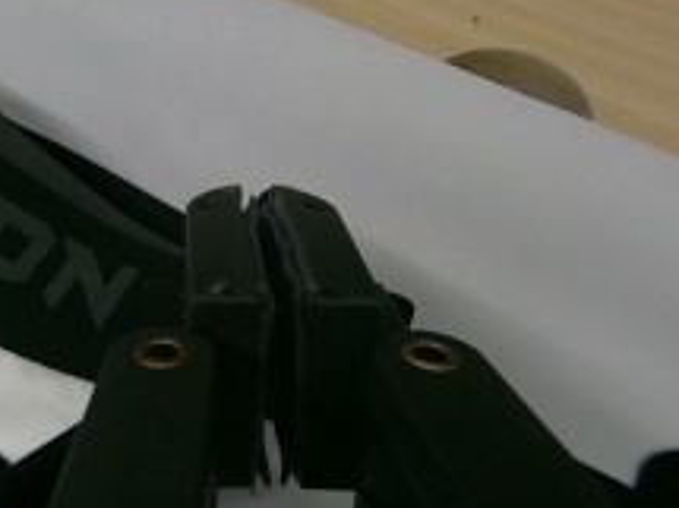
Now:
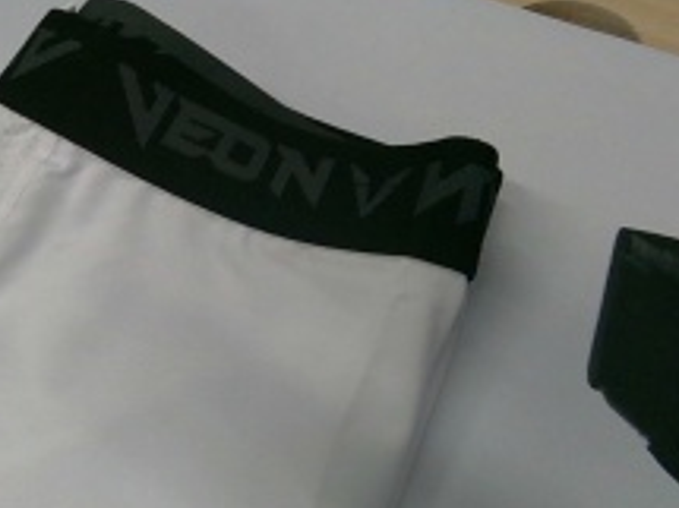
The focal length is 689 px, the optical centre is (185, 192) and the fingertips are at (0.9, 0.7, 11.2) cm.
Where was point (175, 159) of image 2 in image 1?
out of view
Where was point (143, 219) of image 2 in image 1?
out of view
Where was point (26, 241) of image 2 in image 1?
out of view
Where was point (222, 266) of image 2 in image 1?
out of view
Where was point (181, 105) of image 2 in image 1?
out of view
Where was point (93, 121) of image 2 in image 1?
out of view
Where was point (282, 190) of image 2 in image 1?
[58, 301]
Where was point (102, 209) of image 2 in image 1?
out of view
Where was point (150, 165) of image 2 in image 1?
out of view
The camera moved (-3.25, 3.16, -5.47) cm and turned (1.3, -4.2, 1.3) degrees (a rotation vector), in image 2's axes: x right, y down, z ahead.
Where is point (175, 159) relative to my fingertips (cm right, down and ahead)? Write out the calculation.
In image 1: out of view, so can't triangulate
Depth by eye ≈ 19.8 cm
Right of the camera = (x - centre x) × depth / focal length = (175 - 185) × 19.8 / 689 = -0.3 cm
Down from the camera = (y - centre y) × depth / focal length = (159 - 192) × 19.8 / 689 = -0.9 cm
Offset = (right, down, depth) - fingertips = (-0.3, -0.9, 19.8) - (0.9, 0.7, 11.2) = (-1.2, -1.6, 8.6) cm
Would the fingertips close on that exact spot? no
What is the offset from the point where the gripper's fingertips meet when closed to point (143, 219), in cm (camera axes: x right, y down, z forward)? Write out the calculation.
In image 1: out of view, so can't triangulate
Depth by eye ≈ 20.1 cm
Right of the camera = (x - centre x) × depth / focal length = (143 - 185) × 20.1 / 689 = -1.2 cm
Down from the camera = (y - centre y) × depth / focal length = (219 - 192) × 20.1 / 689 = 0.8 cm
Offset = (right, down, depth) - fingertips = (-1.2, 0.8, 20.1) - (0.9, 0.7, 11.2) = (-2.1, 0.1, 8.9) cm
Would the fingertips close on that exact spot? no
